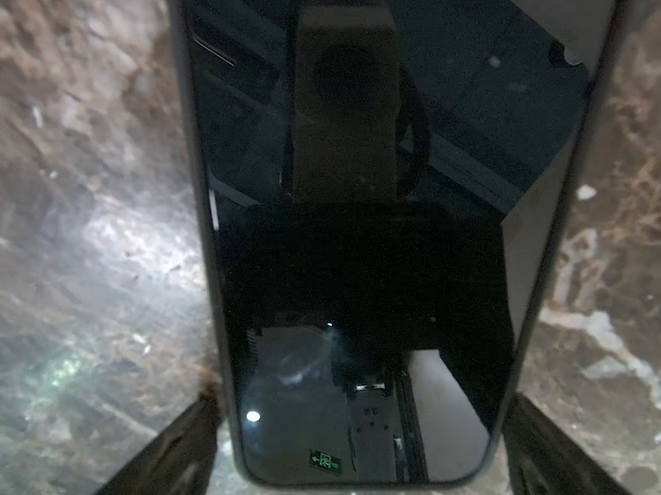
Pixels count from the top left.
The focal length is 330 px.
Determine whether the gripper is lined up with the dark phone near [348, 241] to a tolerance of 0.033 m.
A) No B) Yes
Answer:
A)
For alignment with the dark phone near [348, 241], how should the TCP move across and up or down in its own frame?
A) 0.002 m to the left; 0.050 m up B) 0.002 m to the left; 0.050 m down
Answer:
A)
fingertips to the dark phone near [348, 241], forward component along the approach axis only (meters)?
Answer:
0.006 m
